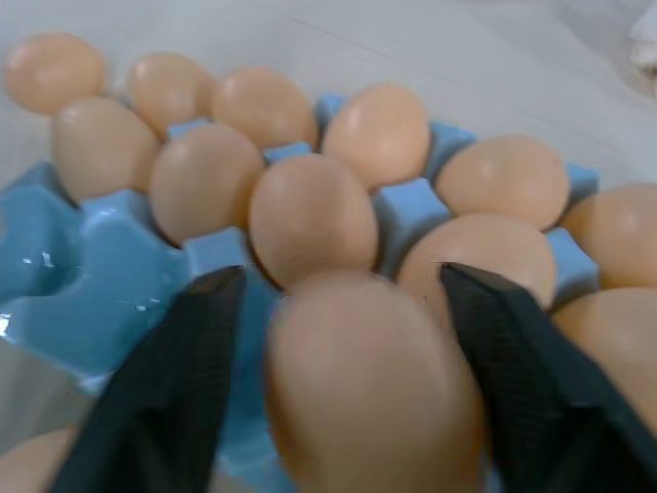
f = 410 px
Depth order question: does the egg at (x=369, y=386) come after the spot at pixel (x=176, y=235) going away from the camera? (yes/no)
No.
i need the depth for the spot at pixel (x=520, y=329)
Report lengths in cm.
6.6 centimeters.
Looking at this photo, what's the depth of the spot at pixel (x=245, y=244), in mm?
129 millimeters.
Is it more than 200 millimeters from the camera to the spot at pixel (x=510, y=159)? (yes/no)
No.
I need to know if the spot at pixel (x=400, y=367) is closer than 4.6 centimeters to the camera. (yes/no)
No.
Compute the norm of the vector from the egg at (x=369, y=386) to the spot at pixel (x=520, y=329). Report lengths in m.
0.027 meters.
